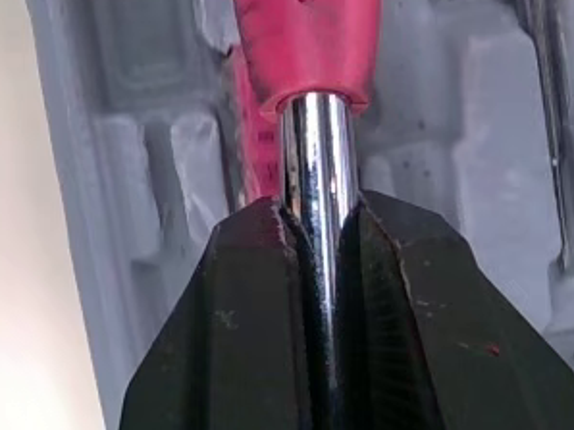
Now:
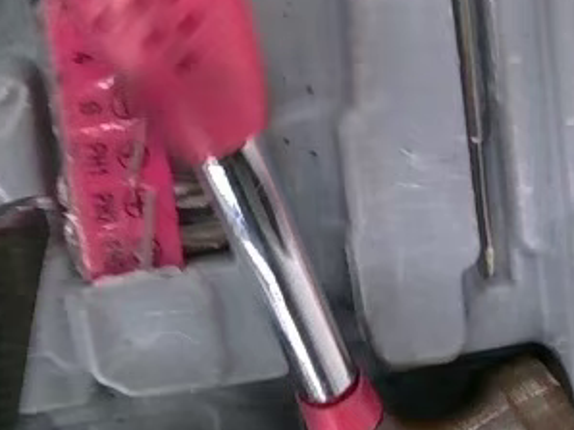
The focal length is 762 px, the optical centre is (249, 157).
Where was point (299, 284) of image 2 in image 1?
hidden
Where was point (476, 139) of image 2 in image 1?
[555, 161]
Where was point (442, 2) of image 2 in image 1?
[530, 57]
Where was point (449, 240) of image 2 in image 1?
[539, 238]
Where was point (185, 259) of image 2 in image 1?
hidden
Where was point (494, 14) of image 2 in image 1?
[567, 66]
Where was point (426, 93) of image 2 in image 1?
[518, 125]
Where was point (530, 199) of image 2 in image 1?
out of view
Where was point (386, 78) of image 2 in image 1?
[487, 114]
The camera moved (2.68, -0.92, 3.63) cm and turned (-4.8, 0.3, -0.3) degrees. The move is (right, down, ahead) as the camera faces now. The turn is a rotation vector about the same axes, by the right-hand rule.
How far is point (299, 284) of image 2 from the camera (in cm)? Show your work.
Same point in image 1: hidden, so can't triangulate
Depth ≈ 11.3 cm
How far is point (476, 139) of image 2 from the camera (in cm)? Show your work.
Same point in image 1: (555, 161)
Lens distortion: small
With the camera's turn undone = (555, 161) rotated by (4.8, -0.3, 0.3) degrees = (551, 99)
Shift in x = 551 - 476 = 75 px
Pixels from centre = 551 - 249 = 302 px
Depth = (focal length * move right - pixels from centre * move ahead) / shift = (762 * 2.68 - 302 * 3.63) / 75 = (2042.16 - 1096.26) / 75 = 945.9 / 75 = 12.6 cm
